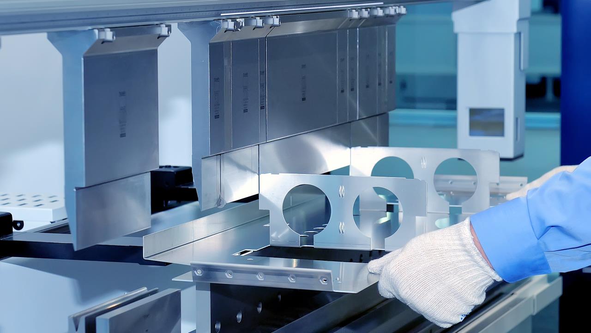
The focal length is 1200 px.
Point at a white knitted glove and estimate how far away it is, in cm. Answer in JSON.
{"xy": [437, 274], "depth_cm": 114.1}
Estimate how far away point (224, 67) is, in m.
1.267
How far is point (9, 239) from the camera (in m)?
1.325
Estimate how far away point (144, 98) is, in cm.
112.9
